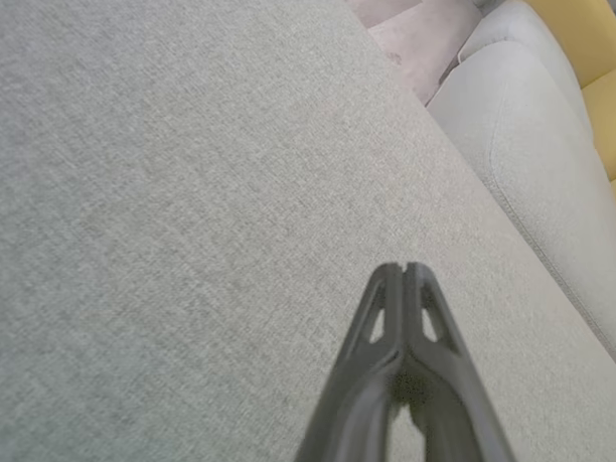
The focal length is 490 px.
> Is the spot at 15,198 farther from the camera than the spot at 305,306, or is it the other way around?
The spot at 305,306
> Say the depth of the spot at 28,285. (in cm)
13.5 centimetres
> Range to the spot at 215,444? (in cm)
14.4 centimetres
> At what distance from the camera does the spot at 409,40 appear? (in cm)
172.2 centimetres
> The spot at 409,40 from the spot at 186,380, distance? (in cm)
177.6 centimetres
> distance camera the spot at 55,345
(in cm)
13.2 centimetres
> distance from camera to the spot at 186,380? (in cm)
14.7 centimetres
